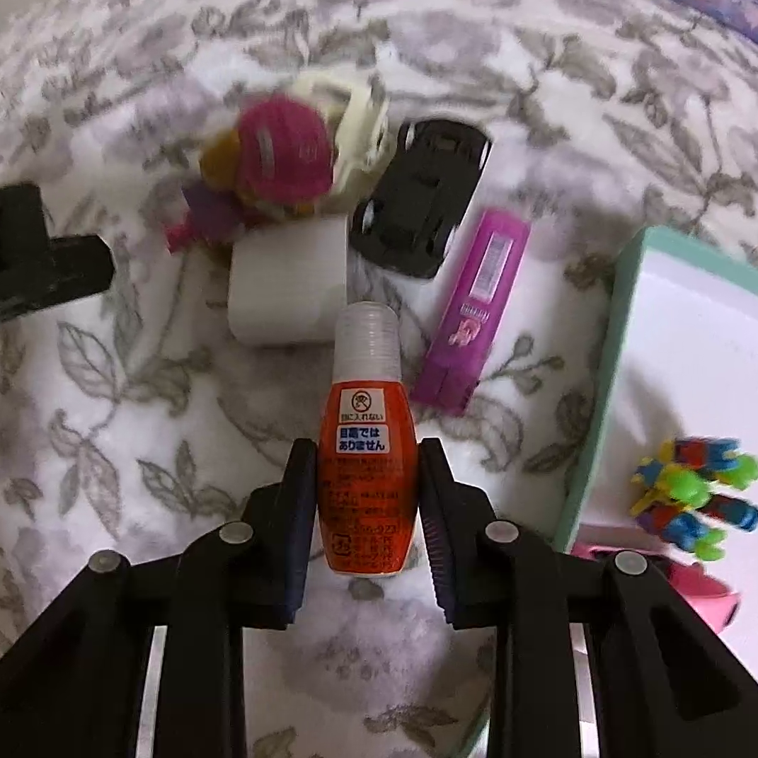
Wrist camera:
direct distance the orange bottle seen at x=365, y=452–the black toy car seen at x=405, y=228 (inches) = 2.9
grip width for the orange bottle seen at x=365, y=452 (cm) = 2.5
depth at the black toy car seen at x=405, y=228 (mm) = 138
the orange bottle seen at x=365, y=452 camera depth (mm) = 106
